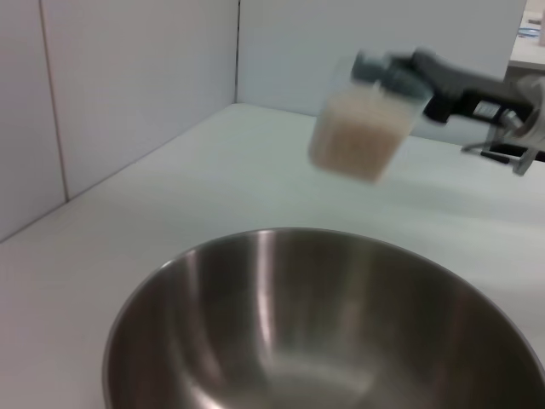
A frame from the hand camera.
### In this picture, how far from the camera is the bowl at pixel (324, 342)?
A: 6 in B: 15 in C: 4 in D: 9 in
B

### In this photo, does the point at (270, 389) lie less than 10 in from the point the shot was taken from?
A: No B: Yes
A

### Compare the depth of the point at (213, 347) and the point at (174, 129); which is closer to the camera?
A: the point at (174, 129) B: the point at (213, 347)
B

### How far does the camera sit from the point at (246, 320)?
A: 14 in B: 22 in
A

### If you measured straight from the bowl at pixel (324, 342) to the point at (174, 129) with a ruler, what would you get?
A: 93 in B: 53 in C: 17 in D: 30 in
C

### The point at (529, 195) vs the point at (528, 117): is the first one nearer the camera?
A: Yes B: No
B

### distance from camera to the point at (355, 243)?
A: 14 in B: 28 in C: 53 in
A

